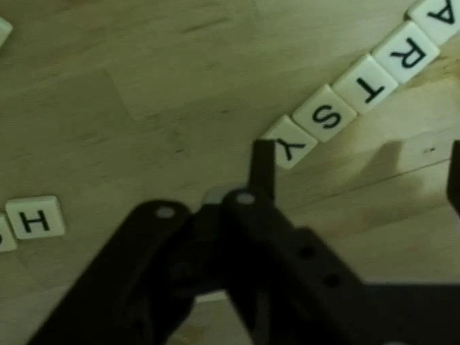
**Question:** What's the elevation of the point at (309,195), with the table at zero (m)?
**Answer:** 0.000

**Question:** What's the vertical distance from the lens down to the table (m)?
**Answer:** 0.159

